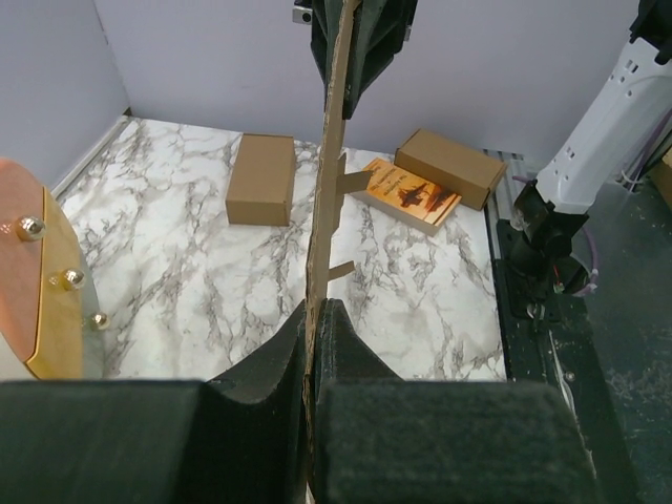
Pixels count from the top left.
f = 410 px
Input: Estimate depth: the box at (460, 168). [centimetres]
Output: 72.3cm
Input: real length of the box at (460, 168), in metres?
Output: 0.179m
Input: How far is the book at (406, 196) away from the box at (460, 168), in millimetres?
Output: 111mm
